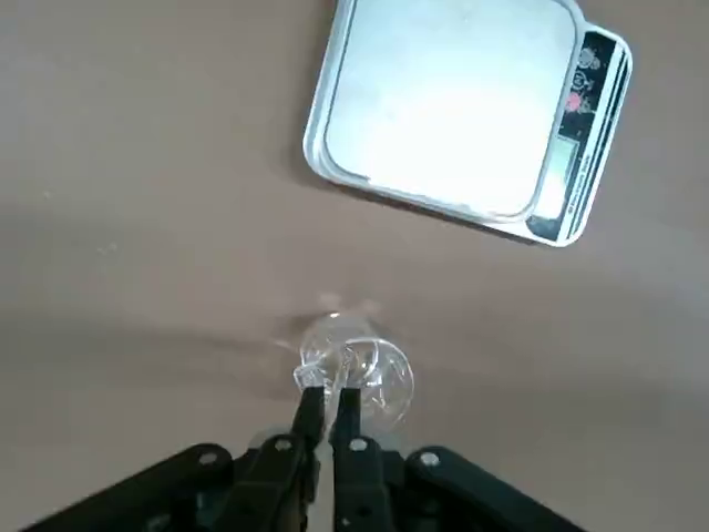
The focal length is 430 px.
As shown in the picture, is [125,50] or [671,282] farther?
[671,282]

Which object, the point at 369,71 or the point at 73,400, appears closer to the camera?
the point at 369,71

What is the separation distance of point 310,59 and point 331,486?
0.290 m

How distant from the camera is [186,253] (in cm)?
26.7

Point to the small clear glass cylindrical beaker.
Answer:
(376,380)

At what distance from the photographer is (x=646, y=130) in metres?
0.322

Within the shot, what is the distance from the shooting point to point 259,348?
285 millimetres

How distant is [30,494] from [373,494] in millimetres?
295

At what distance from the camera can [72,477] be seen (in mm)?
272

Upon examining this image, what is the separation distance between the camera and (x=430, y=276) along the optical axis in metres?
0.302

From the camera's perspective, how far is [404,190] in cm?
25.5

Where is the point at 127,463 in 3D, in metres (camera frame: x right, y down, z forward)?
(-0.149, 0.125, 0.278)

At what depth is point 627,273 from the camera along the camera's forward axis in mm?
336

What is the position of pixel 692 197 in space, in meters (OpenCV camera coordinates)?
(0.267, -0.059, 0.338)

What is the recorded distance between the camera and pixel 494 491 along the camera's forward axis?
0.295ft

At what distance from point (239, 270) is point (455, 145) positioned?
155 millimetres

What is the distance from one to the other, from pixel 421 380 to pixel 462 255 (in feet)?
0.312

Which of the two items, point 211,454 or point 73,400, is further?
point 73,400
